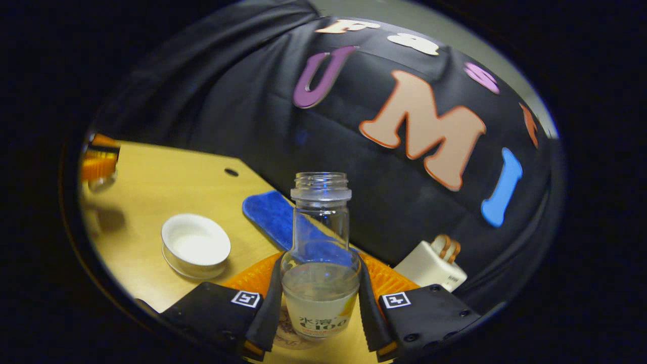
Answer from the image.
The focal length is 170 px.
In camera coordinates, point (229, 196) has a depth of 408 mm.
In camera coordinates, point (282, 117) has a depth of 650 mm.
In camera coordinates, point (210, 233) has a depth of 190 mm.
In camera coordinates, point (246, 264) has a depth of 238 mm.
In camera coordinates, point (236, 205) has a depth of 393 mm.
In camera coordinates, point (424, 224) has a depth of 499 mm.
